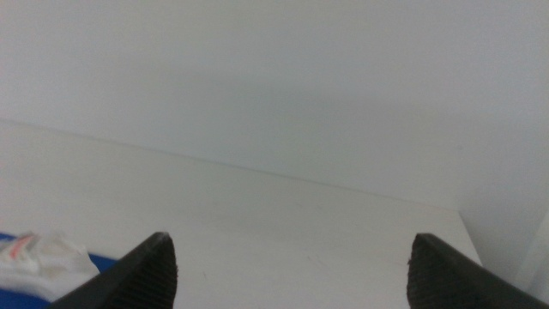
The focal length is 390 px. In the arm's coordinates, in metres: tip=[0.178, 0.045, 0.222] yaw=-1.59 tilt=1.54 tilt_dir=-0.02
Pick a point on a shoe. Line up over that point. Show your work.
Shoe: at (35, 257)
Where the gripper would land: below the image
Gap right in the image ≈ -0.205 m
Gap up in the image ≈ 0.203 m
Image right, in the arm's axes = (cos(yaw), sin(yaw)) = (cos(-1.59), sin(-1.59)) = (-0.019, -1.000)
Image up, in the arm's axes = (-sin(yaw), cos(yaw)) = (1.000, -0.019)
Move = gap right × image right + gap up × image up = -0.205 × (-0.019, -1.000) + 0.203 × (1.000, -0.019) = (0.207, 0.201) m
Target = tip + move = (0.178, 0.045) + (0.207, 0.201) = (0.385, 0.246) m
Distance to move = √(0.207² + 0.201²) = 0.289 m
Already lined up (within 0.02 m)? 0.289 ≥ 0.02, so no
